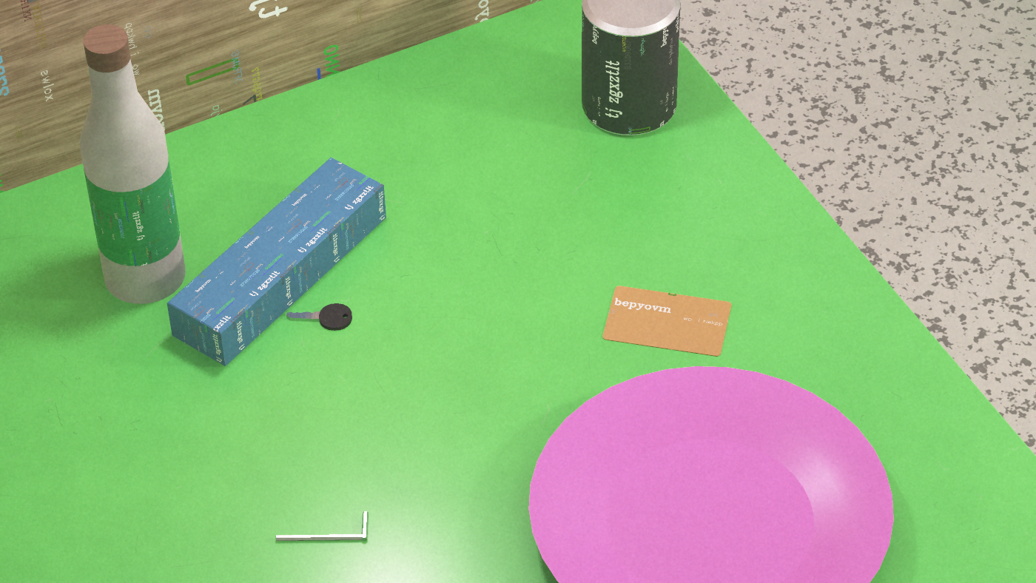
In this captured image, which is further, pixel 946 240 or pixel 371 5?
pixel 946 240

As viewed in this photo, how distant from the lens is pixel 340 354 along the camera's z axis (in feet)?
6.41

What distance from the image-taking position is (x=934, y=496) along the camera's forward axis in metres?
1.86

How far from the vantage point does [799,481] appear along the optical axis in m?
1.86

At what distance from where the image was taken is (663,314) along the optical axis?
1.97 meters

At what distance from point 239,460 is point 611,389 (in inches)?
10.36

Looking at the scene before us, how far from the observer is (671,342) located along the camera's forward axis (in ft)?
6.42

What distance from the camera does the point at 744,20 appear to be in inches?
132.27

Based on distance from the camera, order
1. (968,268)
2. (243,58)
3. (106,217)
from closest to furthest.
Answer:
(106,217), (243,58), (968,268)

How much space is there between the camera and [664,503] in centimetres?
185.0

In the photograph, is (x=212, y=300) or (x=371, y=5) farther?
(x=371, y=5)

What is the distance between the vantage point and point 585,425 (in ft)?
6.17

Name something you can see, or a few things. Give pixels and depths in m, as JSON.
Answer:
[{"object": "hex key", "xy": [330, 537], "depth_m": 1.836}, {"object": "plate", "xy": [710, 485], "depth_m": 1.860}]

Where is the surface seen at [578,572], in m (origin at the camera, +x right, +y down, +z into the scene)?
(0.040, 0.185, 1.796)

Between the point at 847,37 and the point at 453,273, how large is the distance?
1434 mm

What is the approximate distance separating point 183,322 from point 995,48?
163.0 cm

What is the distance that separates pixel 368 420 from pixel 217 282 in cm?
15.4

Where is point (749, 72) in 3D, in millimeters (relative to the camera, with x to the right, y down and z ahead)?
(281, -265, 3294)
